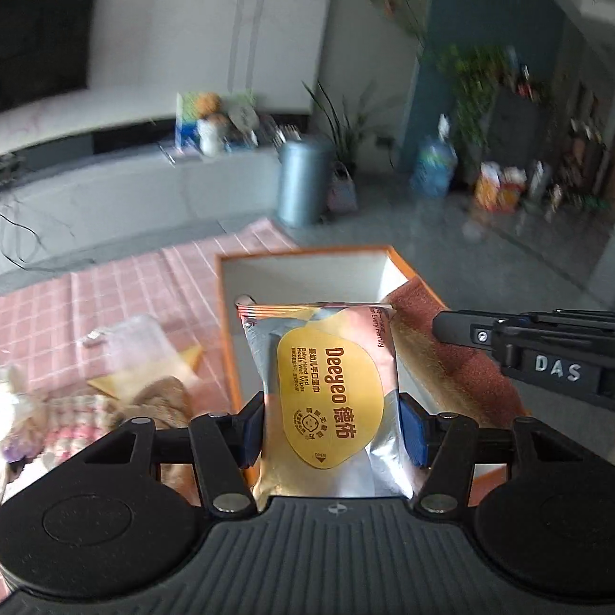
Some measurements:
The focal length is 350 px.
Q: If the robot picked up the pink checked cloth at (x=162, y=289), would it need to carry it left or right to reach the yellow-labelled wrapper?
A: left
B: right
A: B
Q: In the image, should the yellow-labelled wrapper move up or down to reach the pink checked cloth at (x=162, y=289)?
A: down
B: up
A: B
Q: Seen from the camera, does the yellow-labelled wrapper appear farther or closer than the pink checked cloth at (x=162, y=289)?
A: closer
B: farther
A: A
Q: width of the yellow-labelled wrapper less than 3 inches?
A: Yes
B: No
A: A
